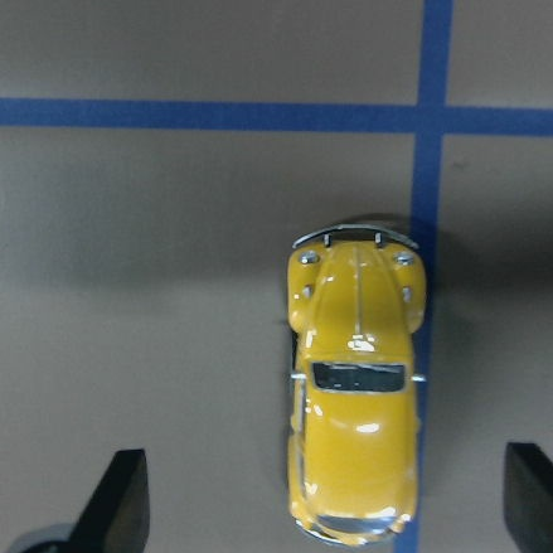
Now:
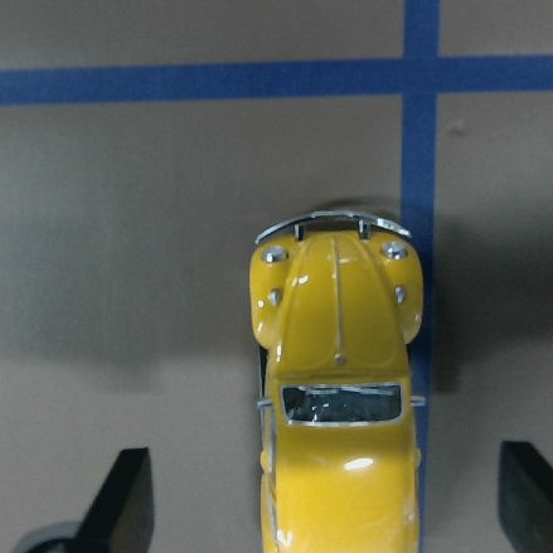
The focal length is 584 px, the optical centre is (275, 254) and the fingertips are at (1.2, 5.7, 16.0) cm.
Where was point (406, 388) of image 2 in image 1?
[409, 368]
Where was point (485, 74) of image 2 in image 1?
[482, 121]
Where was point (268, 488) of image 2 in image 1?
[298, 444]
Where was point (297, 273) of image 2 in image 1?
[326, 274]
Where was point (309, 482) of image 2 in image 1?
[331, 440]
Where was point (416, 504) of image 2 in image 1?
[415, 466]
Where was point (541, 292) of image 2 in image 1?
[521, 295]
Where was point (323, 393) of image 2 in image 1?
[343, 368]
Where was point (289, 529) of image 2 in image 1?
[314, 481]
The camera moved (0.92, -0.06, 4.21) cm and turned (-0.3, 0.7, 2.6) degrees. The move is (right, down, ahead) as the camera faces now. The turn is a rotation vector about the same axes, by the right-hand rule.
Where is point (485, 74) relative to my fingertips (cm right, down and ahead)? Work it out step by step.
In image 1: (482, 121)
Lens distortion: small
Corrected for the turn = (482, 121) rotated by (0.3, -0.7, -2.6) degrees = (468, 109)
Disparity in y = 109 − 74 = 35 px
Pixels from centre = 109 − 254 = -145 px
Depth = (focal length × move down − pixels from centre × move ahead) / disparity = (584 × (-0.06) − (-145) × 4.21) / 35 = (-35.04 − (-610.45)) / 35 = 575.41 / 35 = 16.4 cm
Right of the camera = (x − centre x) × depth / focal length = (485 − 275) × 16.4 / 584 = 5.9 cm
Down from the camera = (y − centre y) × depth / focal length = (74 − 254) × 16.4 / 584 = -5.1 cm
From the fingertips = (right, down, depth) − fingertips = (5.9, -5.1, 16.4) − (1.2, 5.7, 16.0) = (4.7, -10.8, 0.4) cm
Is that point where the fingertips would close? no
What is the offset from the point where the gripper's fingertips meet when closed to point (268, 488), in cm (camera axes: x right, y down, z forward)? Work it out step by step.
In image 1: (298, 444)
Lens distortion: small
Corrected for the turn = (298, 444) rotated by (0.3, -0.7, -2.6) degrees = (299, 439)
Disparity in y = 439 − 488 = -49 px
Pixels from centre = 439 − 254 = 185 px
Depth = (focal length × move down − pixels from centre × move ahead) / disparity = (584 × (-0.06) − 185 × 4.21) / (-49) = (-35.04 − 778.85) / (-49) = -813.89 / (-49) = 16.6 cm
Right of the camera = (x − centre x) × depth / focal length = (268 − 275) × 16.6 / 584 = -0.2 cm
Down from the camera = (y − centre y) × depth / focal length = (488 − 254) × 16.6 / 584 = 6.7 cm
From the fingertips = (right, down, depth) − fingertips = (-0.2, 6.7, 16.6) − (1.2, 5.7, 16.0) = (-1.4, 1.0, 0.6) cm
Is that point where the fingertips would close? yes
